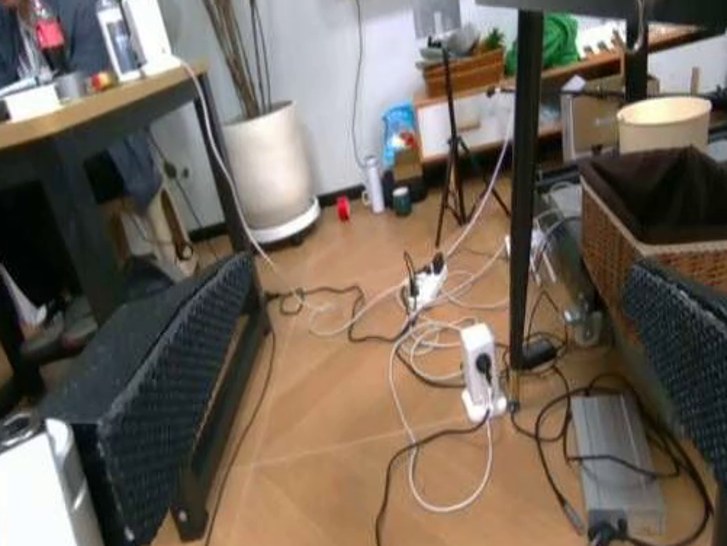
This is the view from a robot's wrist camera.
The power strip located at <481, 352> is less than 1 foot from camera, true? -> no
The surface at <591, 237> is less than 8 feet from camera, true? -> yes
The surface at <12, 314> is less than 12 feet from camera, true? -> yes
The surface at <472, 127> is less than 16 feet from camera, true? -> yes
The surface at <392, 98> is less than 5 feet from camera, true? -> no
